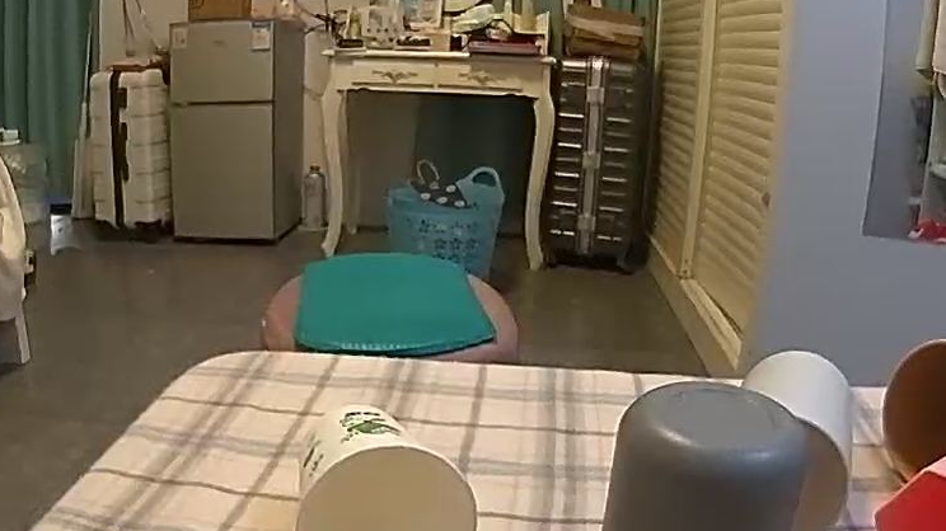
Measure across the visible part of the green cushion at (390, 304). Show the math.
Physical size ≈ 18.3 cm
Edges: (299, 304), (479, 304)
Size in pixels = 479 − 299 = 180 px
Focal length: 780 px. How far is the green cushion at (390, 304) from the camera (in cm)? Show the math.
Depth = focal length × physical size / size in pixels = 780 × 18.3 / 180 = 79.3 cm
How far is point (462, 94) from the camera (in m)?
2.660
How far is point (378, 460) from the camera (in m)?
0.287
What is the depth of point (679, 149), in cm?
232.3
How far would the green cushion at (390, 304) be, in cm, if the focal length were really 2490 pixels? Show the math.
Depth = focal length × physical size / size in pixels = 2490 × 18.3 / 180 = 253.2 cm
